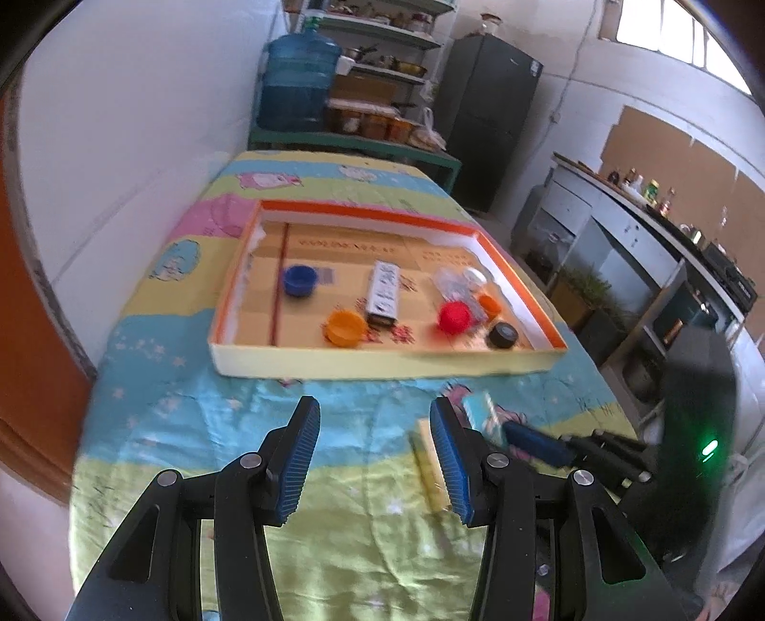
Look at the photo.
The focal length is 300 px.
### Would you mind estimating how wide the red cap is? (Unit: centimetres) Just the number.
3.1

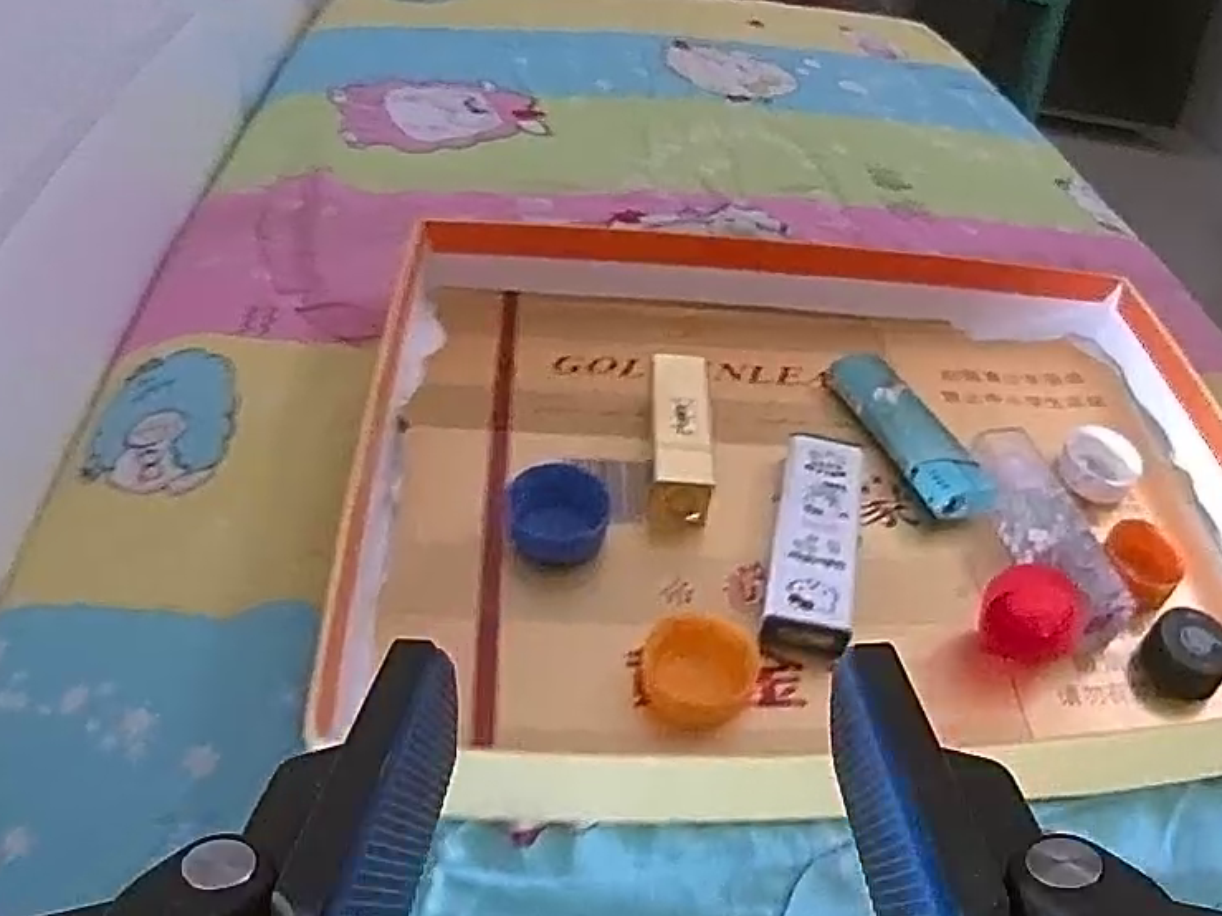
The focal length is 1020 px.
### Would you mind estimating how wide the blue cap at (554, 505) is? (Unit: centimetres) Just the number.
3.0

